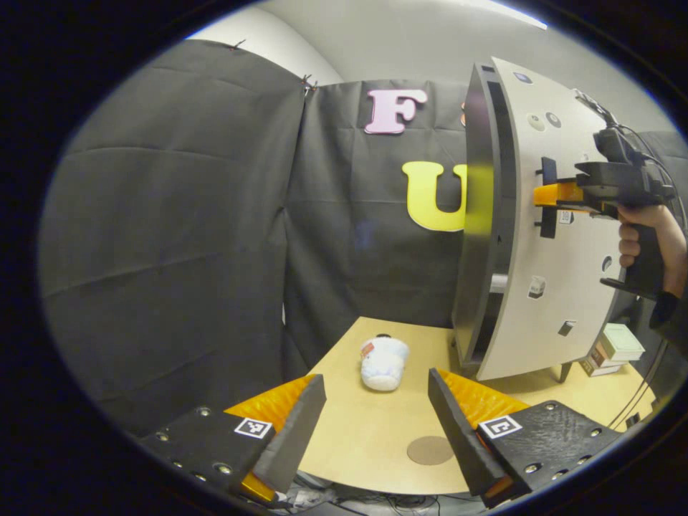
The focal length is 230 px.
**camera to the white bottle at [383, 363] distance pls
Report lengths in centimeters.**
52.3 centimeters.

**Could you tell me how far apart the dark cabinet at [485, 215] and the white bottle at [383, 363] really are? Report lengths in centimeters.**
47.6 centimeters.

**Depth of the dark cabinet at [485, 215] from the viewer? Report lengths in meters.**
0.417 meters.

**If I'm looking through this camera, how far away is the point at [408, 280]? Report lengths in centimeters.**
94.1 centimeters.

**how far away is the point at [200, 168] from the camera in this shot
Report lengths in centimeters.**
68.0 centimeters.

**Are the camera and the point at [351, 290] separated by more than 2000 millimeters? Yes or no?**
No.

